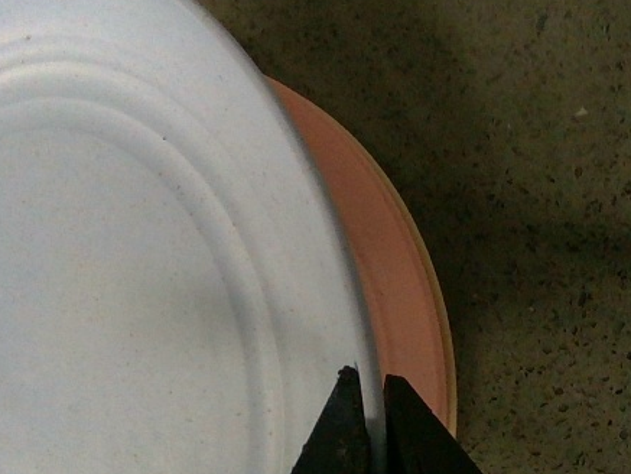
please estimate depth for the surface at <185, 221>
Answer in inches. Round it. 5in
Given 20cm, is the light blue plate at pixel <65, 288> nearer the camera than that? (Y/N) Y
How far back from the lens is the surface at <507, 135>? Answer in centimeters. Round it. 18cm
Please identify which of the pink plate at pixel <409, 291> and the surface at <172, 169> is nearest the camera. The surface at <172, 169>
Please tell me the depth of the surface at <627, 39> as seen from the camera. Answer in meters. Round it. 0.17m
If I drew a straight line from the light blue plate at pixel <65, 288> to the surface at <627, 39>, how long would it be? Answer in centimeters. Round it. 17cm
